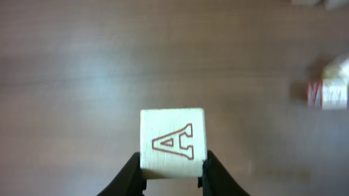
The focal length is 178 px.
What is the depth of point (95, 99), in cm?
28.3
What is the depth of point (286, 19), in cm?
25.5
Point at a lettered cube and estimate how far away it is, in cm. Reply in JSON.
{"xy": [174, 142], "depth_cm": 8.5}
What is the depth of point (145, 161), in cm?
8.2
